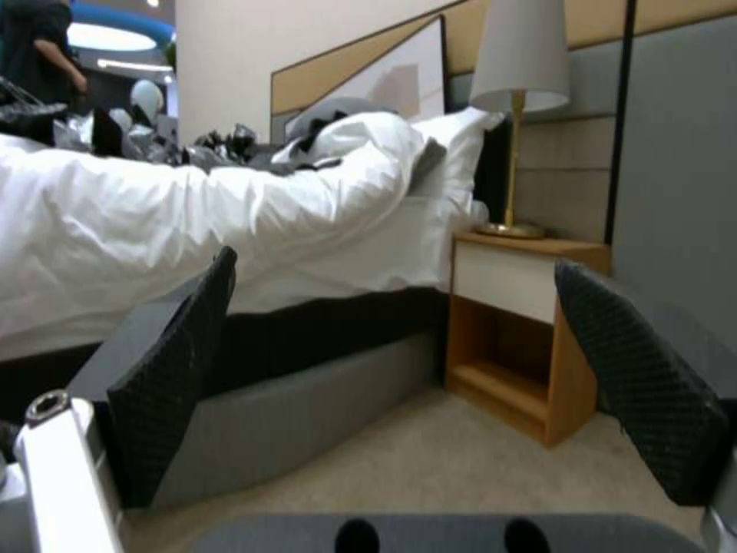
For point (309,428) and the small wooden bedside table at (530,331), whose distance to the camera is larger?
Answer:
The small wooden bedside table at (530,331)
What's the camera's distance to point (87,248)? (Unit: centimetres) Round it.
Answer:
57 centimetres
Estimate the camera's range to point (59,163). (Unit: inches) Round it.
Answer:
23 inches
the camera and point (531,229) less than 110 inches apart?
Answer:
Yes
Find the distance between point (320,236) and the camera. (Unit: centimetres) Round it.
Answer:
84 centimetres
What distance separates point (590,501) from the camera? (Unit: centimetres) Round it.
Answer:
84 centimetres
